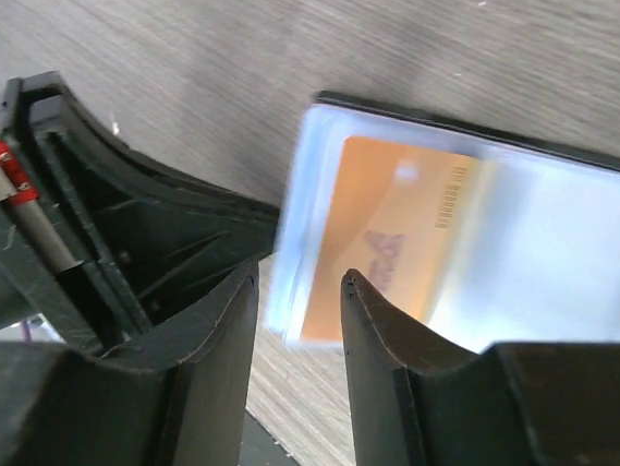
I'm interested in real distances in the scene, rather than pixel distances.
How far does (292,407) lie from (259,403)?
0.025 m

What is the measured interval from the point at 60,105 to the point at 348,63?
0.117 meters

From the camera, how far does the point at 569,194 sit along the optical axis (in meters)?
0.151

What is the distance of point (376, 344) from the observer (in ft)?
0.266

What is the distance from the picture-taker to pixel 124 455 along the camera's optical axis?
0.160ft

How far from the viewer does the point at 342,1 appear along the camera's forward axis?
184 millimetres

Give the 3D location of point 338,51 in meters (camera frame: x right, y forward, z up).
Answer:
(0.013, 0.190, 0.082)

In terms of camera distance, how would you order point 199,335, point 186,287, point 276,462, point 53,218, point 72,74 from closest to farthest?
1. point 199,335
2. point 53,218
3. point 186,287
4. point 276,462
5. point 72,74

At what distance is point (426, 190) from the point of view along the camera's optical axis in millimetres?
163

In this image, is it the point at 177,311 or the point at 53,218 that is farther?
the point at 177,311

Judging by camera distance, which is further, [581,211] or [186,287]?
[186,287]

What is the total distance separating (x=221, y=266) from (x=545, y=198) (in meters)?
0.129

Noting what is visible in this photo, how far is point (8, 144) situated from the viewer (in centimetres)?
11.8

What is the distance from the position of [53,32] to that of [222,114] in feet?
0.594

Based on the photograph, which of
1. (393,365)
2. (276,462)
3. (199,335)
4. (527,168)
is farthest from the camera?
(276,462)

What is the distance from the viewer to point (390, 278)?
17.5cm

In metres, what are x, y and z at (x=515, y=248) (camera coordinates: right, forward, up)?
(0.079, 0.164, -0.006)

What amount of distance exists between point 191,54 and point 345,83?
10.3cm

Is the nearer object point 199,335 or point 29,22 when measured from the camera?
point 199,335

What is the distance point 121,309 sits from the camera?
0.539 feet

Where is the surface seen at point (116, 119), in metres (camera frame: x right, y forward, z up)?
(-0.133, 0.288, 0.078)

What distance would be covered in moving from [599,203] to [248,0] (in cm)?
18.1

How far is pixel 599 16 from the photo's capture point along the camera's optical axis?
138mm
